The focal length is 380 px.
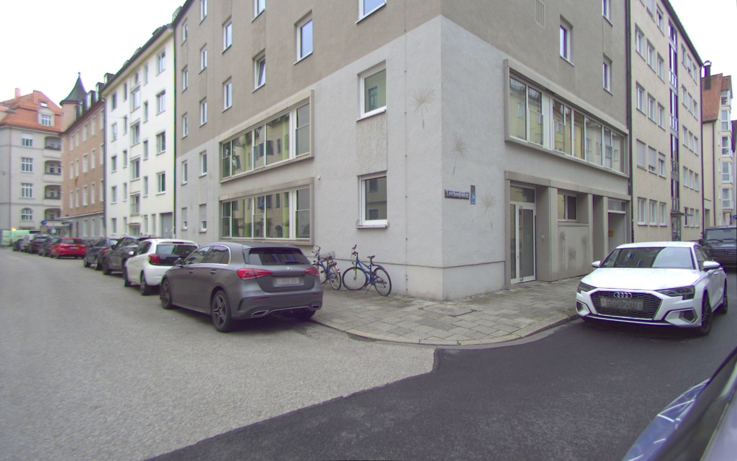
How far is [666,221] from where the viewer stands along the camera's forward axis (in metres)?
22.6

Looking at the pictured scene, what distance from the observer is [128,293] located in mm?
9918

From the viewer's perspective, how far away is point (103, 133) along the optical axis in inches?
1428

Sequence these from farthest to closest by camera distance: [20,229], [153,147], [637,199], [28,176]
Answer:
[28,176], [20,229], [153,147], [637,199]

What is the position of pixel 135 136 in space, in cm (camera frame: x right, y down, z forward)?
(-1840, -695, 3079)

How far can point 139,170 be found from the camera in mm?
29723

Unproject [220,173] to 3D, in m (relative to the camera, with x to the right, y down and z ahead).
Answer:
(-6.83, -2.41, 18.27)

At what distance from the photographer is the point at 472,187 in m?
9.17

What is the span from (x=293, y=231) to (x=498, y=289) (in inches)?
275

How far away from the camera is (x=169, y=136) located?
25.2 metres

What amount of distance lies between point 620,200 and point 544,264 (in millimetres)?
7016

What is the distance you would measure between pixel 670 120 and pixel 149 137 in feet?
113

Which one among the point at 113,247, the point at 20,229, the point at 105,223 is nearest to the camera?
the point at 113,247

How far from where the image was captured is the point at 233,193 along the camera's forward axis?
16927mm

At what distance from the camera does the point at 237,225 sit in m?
19.3

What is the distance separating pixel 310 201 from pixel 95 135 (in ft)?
123

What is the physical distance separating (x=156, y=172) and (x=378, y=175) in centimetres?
2277

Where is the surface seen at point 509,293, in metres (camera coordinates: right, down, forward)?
(3.53, 1.57, 9.23)

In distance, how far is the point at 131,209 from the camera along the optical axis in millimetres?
31039

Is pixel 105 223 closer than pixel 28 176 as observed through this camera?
Yes

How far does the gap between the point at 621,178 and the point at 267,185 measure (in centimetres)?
1494

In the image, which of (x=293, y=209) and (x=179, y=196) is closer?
(x=293, y=209)

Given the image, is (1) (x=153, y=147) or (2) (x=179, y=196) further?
(1) (x=153, y=147)
